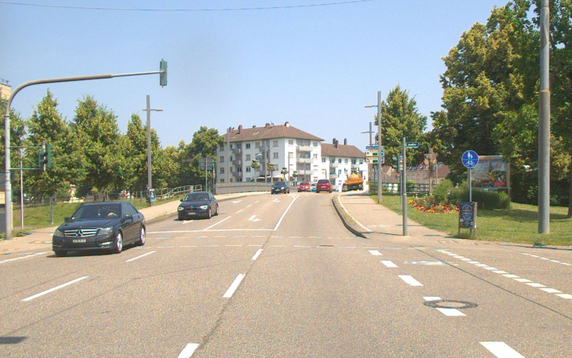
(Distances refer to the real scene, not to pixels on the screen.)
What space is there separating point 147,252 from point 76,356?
13031 mm

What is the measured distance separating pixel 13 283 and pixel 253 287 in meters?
4.92

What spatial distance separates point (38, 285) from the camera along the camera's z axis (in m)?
12.5

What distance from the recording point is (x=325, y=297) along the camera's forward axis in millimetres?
10383

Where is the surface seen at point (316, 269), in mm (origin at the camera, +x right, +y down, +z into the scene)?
(656, 1857, 14204)

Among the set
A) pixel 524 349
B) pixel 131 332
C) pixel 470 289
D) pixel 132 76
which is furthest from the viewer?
pixel 132 76

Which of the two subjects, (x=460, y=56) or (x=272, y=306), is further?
(x=460, y=56)

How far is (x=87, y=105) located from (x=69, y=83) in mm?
23018

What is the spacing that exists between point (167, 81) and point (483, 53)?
38483 millimetres

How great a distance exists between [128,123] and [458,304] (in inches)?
1901

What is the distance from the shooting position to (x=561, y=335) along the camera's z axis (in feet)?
24.4

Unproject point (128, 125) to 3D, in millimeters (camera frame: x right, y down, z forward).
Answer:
(-12908, -4163, 55225)

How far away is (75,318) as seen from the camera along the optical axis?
8.77 meters

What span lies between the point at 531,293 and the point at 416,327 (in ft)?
12.6

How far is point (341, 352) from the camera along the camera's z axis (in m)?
6.66

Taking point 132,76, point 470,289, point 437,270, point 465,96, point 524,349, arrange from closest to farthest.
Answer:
1. point 524,349
2. point 470,289
3. point 437,270
4. point 132,76
5. point 465,96

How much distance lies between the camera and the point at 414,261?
16.4 meters

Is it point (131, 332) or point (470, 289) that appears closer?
point (131, 332)

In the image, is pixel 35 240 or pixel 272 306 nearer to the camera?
pixel 272 306

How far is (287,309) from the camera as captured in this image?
30.3 feet

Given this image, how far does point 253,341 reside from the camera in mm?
7326

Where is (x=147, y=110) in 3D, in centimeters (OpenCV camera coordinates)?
(-986, -466, 4773)

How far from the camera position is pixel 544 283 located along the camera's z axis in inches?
475
